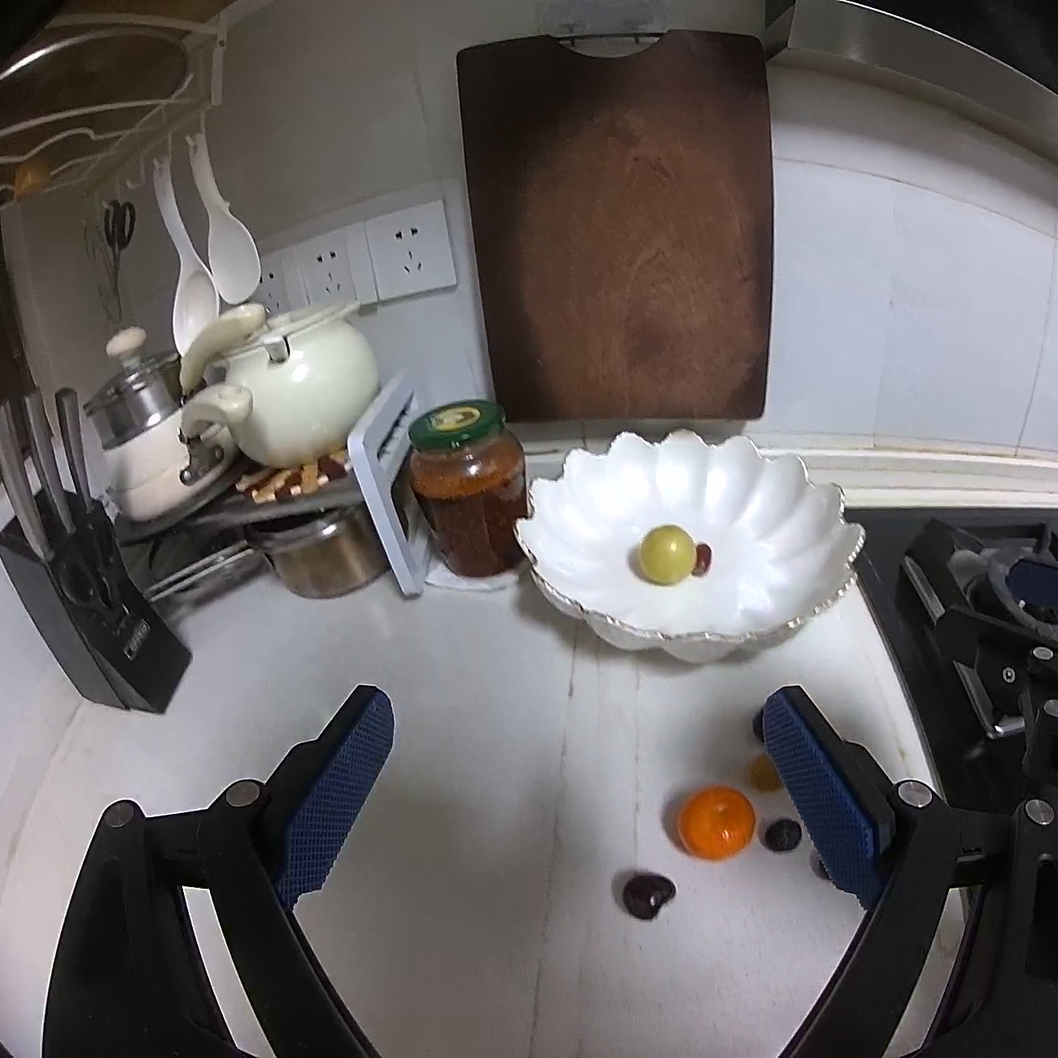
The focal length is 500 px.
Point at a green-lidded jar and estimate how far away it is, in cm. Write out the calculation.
Pixel: (468, 465)
Edges: (413, 491), (525, 486)
Size in the image = √((525 − 413)² + (491 − 486)²) = 112 px
Real size ≈ 9.5 cm
Depth = focal length × real size / size in the image = 500 × 9.5 / 112 = 42.4 cm
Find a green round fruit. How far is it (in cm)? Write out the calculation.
Pixel: (666, 556)
Edges: (667, 525), (667, 584)
Size in the image = 584 − 525 = 59 px
Real size ≈ 4.9 cm
Depth = focal length × real size / size in the image = 500 × 4.9 / 59 = 41.5 cm
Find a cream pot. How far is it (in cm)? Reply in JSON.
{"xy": [300, 376], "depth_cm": 34.9}
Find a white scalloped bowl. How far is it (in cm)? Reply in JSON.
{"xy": [776, 531], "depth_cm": 45.2}
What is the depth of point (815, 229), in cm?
36.5
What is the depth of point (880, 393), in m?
0.465
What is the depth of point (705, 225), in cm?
35.7
